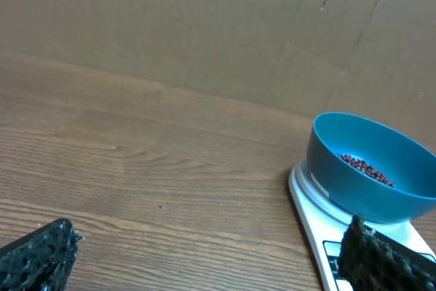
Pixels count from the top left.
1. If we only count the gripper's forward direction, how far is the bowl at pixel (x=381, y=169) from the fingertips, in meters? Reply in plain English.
The remaining forward travel before the fingers are even with the bowl at pixel (x=381, y=169) is 0.27 m.
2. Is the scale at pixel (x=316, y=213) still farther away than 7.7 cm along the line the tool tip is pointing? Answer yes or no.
Yes
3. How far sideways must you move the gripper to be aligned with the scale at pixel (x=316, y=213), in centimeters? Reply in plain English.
The TCP must translate sideways to align with the scale at pixel (x=316, y=213), by 12 cm to the right.
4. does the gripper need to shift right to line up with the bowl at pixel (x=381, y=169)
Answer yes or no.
Yes
